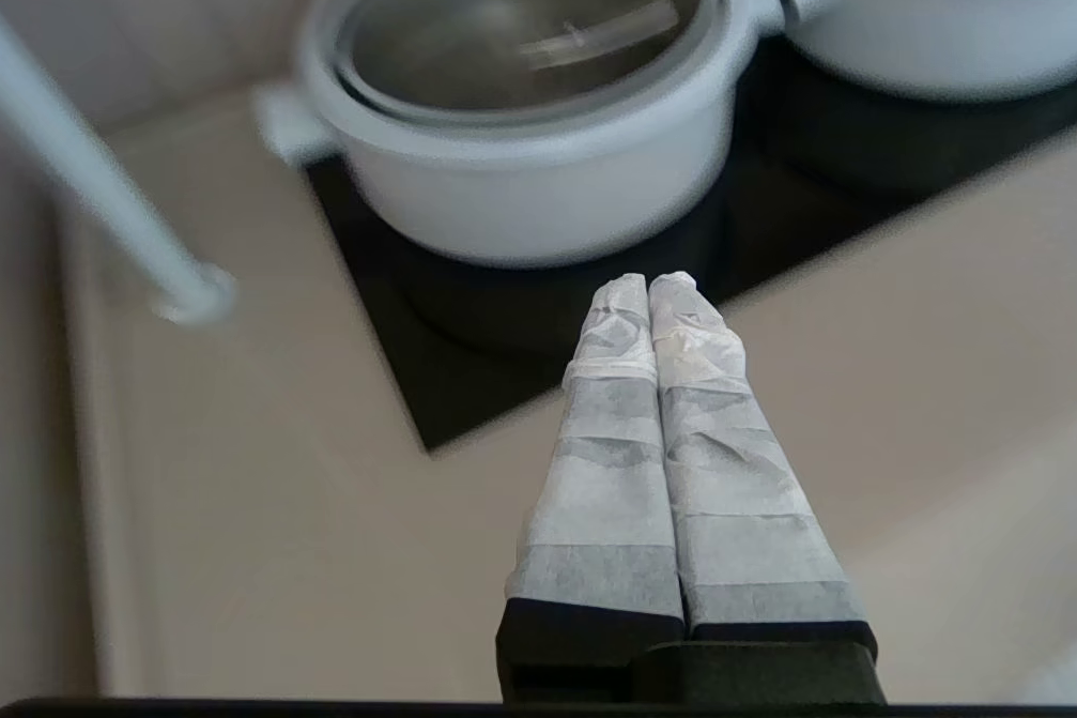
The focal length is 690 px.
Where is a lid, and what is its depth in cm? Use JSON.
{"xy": [505, 34], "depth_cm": 63.7}
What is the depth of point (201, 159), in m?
0.629
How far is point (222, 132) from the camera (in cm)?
65.2
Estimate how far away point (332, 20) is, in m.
0.533
